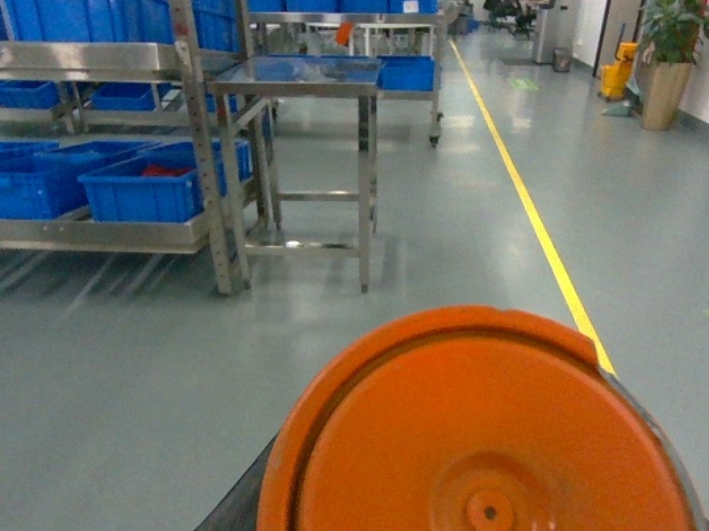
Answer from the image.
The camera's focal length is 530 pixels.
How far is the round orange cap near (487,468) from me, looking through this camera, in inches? 2.7 inches
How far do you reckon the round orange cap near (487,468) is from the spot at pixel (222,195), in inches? 85.7 inches
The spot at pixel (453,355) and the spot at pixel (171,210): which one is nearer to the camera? the spot at pixel (453,355)
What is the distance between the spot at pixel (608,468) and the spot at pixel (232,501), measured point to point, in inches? 2.0 inches
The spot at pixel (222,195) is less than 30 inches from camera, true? no
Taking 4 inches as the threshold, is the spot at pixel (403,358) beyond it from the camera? no
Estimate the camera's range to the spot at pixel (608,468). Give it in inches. 2.6 inches
